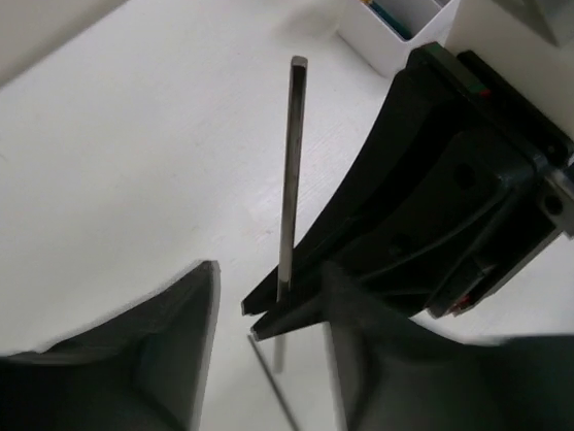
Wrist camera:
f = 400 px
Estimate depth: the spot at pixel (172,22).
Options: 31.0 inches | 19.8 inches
19.8 inches
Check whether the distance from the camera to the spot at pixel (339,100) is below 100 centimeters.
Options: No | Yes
Yes
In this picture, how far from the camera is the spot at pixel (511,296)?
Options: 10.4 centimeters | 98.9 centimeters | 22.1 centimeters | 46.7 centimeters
46.7 centimeters
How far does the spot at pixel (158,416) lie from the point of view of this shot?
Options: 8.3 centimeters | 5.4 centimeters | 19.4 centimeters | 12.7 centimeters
8.3 centimeters
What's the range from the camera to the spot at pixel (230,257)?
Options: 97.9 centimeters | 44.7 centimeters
44.7 centimeters
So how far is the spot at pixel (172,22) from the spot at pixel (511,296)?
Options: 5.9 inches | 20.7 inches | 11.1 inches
20.7 inches
